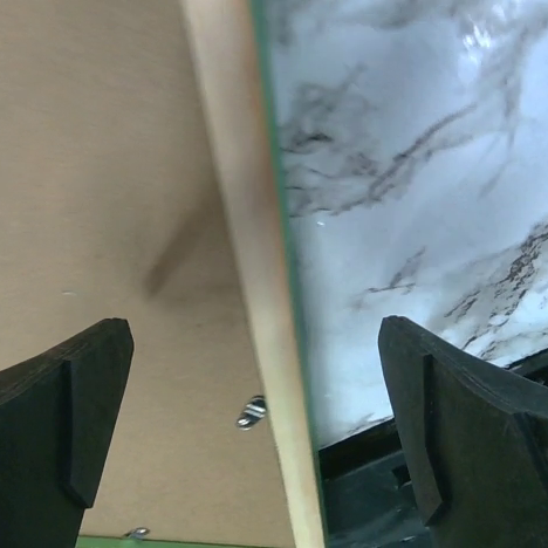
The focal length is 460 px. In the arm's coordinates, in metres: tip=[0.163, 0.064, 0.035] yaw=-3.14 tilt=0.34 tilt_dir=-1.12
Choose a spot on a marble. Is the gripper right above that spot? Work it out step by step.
Marble: at (461, 123)
Spot straight below the gripper: (262, 302)
Offset right in the picture ≈ 0.057 m
Offset up in the picture ≈ 0.061 m
Picture right, in the arm's axes = (cos(yaw), sin(yaw)) = (cos(-3.14), sin(-3.14)) = (-1.000, -0.002)
Picture up, in the arm's axes = (-sin(yaw), cos(yaw)) = (0.002, -1.000)
Move = offset right × picture right + offset up × picture up = 0.057 × (-1.000, -0.002) + 0.061 × (0.002, -1.000) = (-0.057, -0.061) m
Target = tip + move = (0.163, 0.064) + (-0.057, -0.061) = (0.106, 0.003) m
Length of the move = √((-0.057)² + (-0.061)²) = 0.083 m
Lined up (within 0.02 m)? 0.083 ≥ 0.02, so no
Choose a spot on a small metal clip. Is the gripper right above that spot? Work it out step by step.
Small metal clip: at (255, 410)
Spot straight below the gripper: (262, 302)
Offset right in the picture ≈ -0.007 m
Offset up in the picture ≈ -0.068 m
Picture right, in the arm's axes = (cos(yaw), sin(yaw)) = (cos(-3.14), sin(-3.14)) = (-1.000, -0.002)
Picture up, in the arm's axes = (-sin(yaw), cos(yaw)) = (0.002, -1.000)
Move = offset right × picture right + offset up × picture up = -0.007 × (-1.000, -0.002) + (-0.068) × (0.002, -1.000) = (0.007, 0.068) m
Target = tip + move = (0.163, 0.064) + (0.007, 0.068) = (0.170, 0.132) m
Length of the move = √(0.007² + 0.068²) = 0.068 m
Lined up (within 0.02 m)? 0.068 ≥ 0.02, so no
